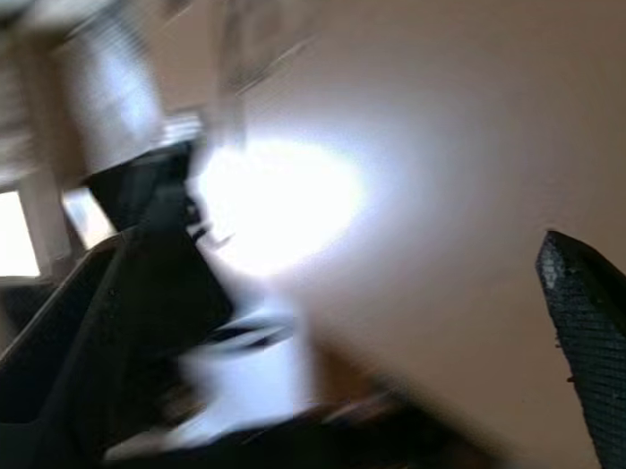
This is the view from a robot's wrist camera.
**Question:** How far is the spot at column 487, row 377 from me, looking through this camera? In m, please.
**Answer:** 0.486 metres

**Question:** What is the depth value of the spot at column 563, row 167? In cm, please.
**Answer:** 36.0 centimetres

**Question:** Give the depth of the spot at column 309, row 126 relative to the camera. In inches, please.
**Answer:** 24.8 inches

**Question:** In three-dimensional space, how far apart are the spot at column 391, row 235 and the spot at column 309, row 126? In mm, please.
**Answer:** 159 millimetres

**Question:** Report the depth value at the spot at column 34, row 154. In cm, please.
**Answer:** 213.1 centimetres

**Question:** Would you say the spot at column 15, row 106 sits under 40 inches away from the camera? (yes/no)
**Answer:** No

